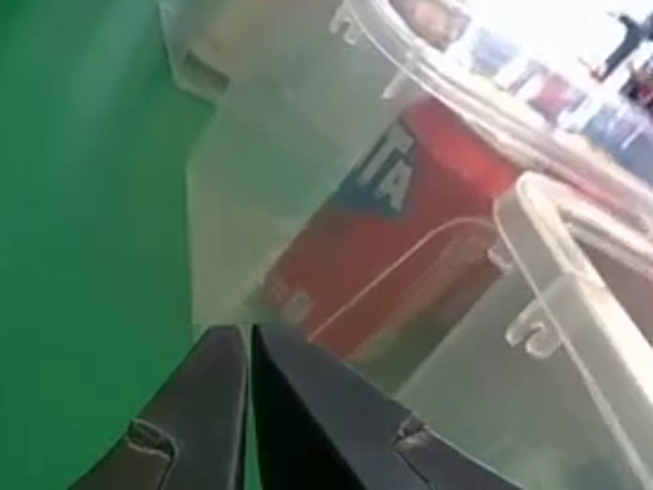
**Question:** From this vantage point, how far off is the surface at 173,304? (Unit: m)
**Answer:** approximately 0.293 m

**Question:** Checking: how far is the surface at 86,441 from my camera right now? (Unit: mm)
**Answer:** approximately 223 mm

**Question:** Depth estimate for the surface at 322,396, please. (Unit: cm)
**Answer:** approximately 8.2 cm

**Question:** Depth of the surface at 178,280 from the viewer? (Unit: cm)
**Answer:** approximately 30.5 cm

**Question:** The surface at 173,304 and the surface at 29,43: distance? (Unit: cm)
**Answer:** approximately 17.1 cm

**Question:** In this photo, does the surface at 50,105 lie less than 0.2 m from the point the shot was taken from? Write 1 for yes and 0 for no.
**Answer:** 0

